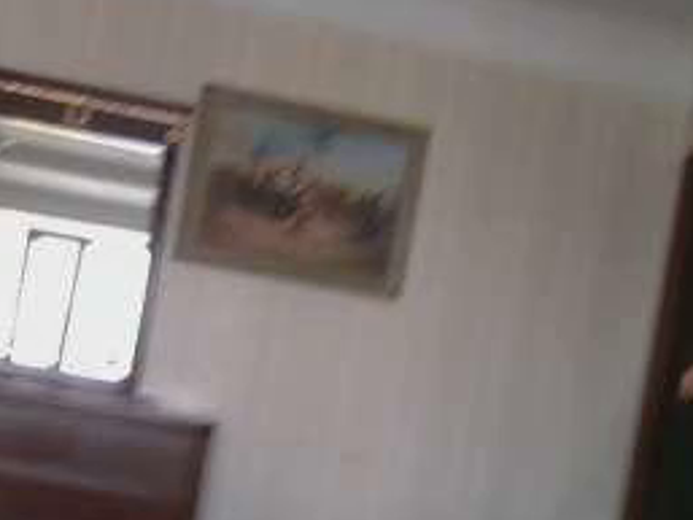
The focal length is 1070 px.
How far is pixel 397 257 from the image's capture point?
372.4 centimetres

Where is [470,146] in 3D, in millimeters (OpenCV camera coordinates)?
(417, -380, 3823)

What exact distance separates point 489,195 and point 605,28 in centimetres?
73.2

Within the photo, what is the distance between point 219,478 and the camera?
3.51m

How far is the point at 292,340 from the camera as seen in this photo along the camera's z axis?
3.62m

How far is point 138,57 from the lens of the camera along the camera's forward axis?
3568 mm

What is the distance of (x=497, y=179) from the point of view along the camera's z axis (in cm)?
383.7

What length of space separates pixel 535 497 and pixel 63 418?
1712mm

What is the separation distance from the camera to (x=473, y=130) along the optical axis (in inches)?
150.82

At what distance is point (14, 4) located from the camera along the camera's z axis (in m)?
3.48

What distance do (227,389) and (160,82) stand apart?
41.30 inches

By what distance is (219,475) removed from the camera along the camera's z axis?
3.52 metres

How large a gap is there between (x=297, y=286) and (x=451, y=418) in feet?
2.31

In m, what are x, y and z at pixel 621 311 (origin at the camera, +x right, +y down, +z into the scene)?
(0.960, 0.193, 3.905)

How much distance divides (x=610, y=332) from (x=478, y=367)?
500 mm

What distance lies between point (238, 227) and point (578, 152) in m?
1.24

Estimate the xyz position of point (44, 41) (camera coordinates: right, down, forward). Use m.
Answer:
(-0.993, -0.714, 3.497)

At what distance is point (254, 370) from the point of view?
3.58 meters
